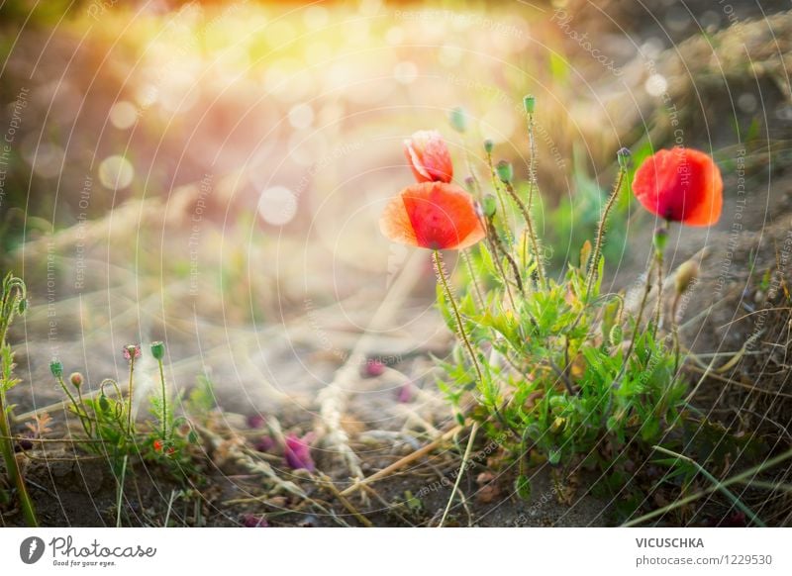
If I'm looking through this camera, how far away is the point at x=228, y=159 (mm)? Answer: 885
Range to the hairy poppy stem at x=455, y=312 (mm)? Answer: 739
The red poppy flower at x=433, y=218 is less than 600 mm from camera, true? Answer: Nope
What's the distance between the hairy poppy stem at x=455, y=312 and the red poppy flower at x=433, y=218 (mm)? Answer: 64
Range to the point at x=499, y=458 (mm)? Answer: 780
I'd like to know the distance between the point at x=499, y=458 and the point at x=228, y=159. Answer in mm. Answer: 321
